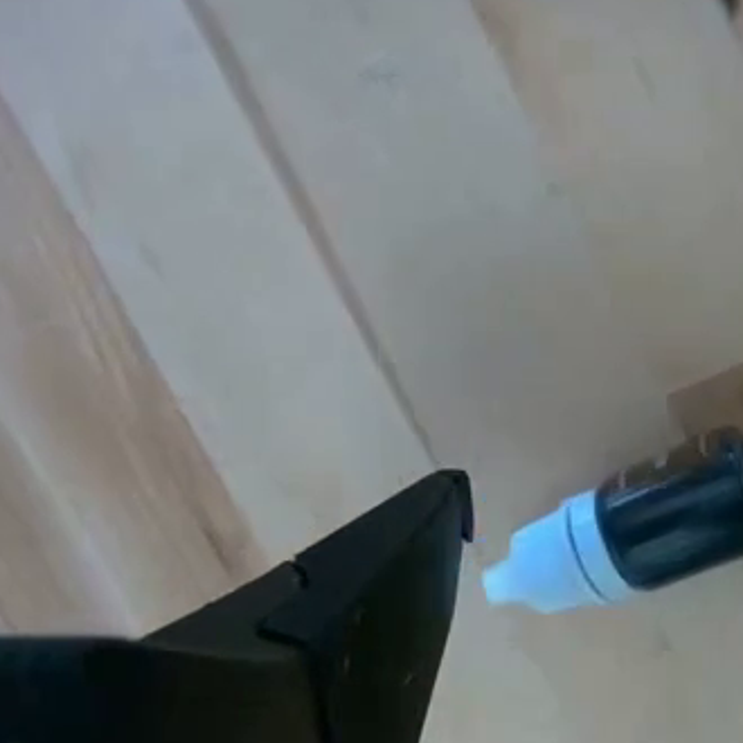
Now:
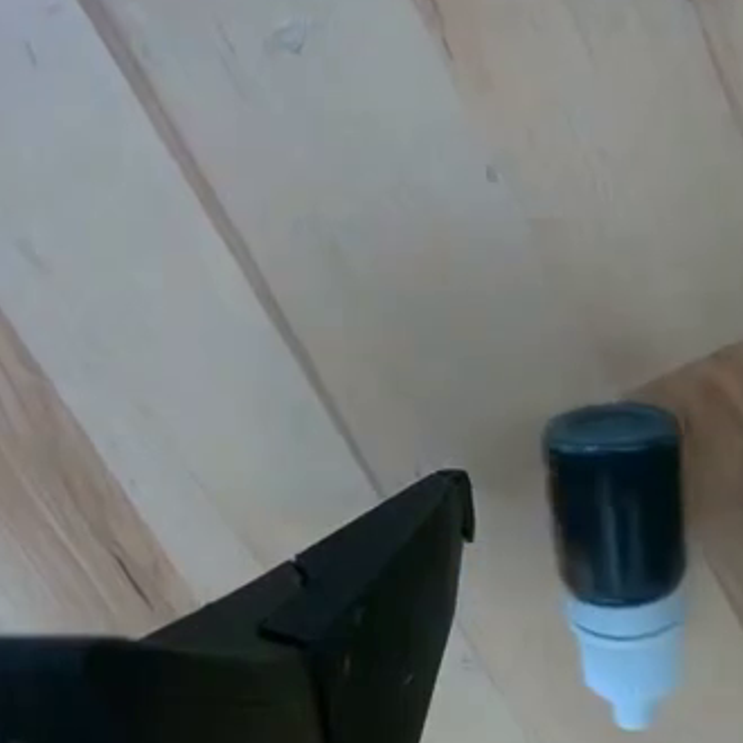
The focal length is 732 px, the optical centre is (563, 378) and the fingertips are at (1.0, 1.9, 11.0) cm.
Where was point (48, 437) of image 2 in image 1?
[152, 416]
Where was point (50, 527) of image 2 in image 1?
[148, 496]
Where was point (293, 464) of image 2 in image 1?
[368, 452]
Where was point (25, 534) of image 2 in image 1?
[127, 501]
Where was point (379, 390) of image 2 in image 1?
[453, 391]
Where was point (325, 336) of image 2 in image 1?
[409, 345]
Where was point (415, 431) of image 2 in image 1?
[484, 425]
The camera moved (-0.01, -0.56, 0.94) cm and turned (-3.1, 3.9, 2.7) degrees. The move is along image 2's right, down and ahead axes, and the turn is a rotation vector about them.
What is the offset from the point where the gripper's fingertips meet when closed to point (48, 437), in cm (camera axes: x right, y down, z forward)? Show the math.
Match in image 1: (152, 416)
Lens distortion: small
With the camera's turn undone = (152, 416) rotated by (3.1, -3.9, -2.7) degrees = (86, 398)
Parallax in y = 398 − 437 = -39 px
Pixels from centre = 398 − 378 = 20 px
Depth = (focal length × move down − pixels from centre × move ahead) / parallax = (732 × (-0.56) − 20 × 0.94) / (-39) = (-409.92 − 18.8) / (-39) = -428.72 / (-39) = 11.0 cm
Right of the camera = (x − centre x) × depth / focal length = (48 − 563) × 11.0 / 732 = -7.7 cm
Down from the camera = (y − centre y) × depth / focal length = (437 − 378) × 11.0 / 732 = 0.9 cm
From the fingertips = (right, down, depth) − fingertips = (-7.7, 0.9, 11.0) − (1.0, 1.9, 11.0) = (-8.7, -1.0, 0.0) cm
Between the fingers? no
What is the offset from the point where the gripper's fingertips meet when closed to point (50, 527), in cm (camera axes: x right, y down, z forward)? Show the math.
Match in image 1: (148, 496)
Lens distortion: small
With the camera's turn undone = (148, 496) rotated by (3.1, -3.9, -2.7) degrees = (89, 481)
Parallax in y = 481 − 527 = -46 px
Pixels from centre = 481 − 378 = 103 px
Depth = (focal length × move down − pixels from centre × move ahead) / parallax = (732 × (-0.56) − 103 × 0.94) / (-46) = (-409.92 − 96.82) / (-46) = -506.74 / (-46) = 11.0 cm
Right of the camera = (x − centre x) × depth / focal length = (50 − 563) × 11.0 / 732 = -7.7 cm
Down from the camera = (y − centre y) × depth / focal length = (527 − 378) × 11.0 / 732 = 2.2 cm
From the fingertips = (right, down, depth) − fingertips = (-7.7, 2.2, 11.0) − (1.0, 1.9, 11.0) = (-8.7, 0.3, 0.0) cm
Between the fingers? no
